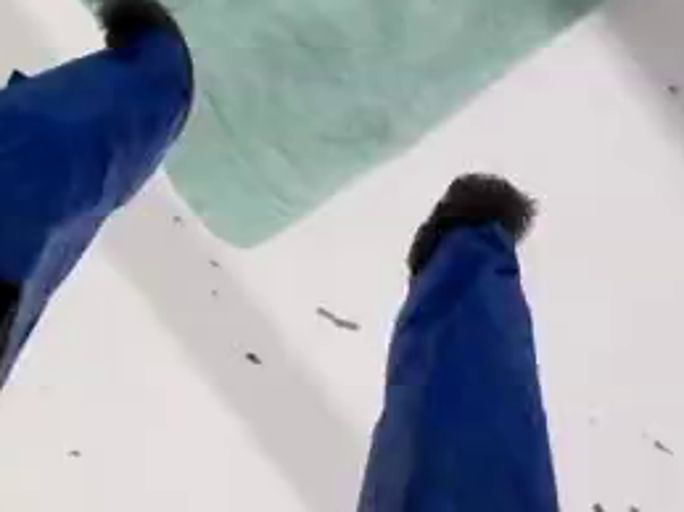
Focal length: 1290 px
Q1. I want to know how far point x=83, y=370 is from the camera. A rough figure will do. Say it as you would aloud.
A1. thirty-five centimetres

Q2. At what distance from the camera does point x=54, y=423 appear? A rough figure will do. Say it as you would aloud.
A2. thirty-seven centimetres

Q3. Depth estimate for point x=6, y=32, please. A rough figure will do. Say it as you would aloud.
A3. thirty centimetres

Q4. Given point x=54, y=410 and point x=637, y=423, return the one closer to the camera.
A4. point x=637, y=423

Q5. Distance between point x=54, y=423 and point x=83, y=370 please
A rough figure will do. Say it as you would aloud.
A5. three centimetres

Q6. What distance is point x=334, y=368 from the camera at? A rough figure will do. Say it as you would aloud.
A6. thirty centimetres

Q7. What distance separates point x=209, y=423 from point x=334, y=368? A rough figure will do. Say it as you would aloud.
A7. five centimetres

